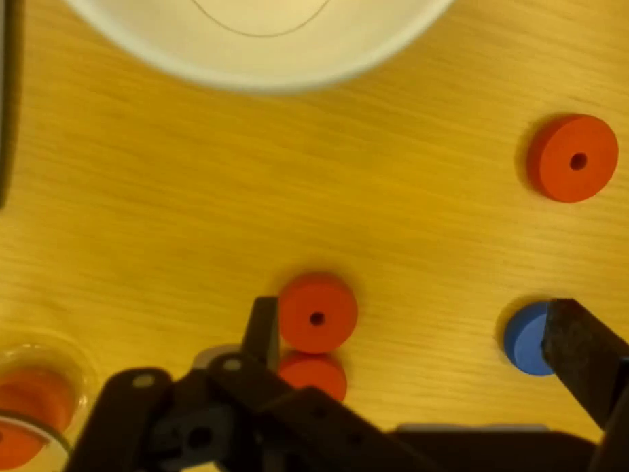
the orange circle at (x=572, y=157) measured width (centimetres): 4
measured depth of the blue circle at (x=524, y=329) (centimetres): 24
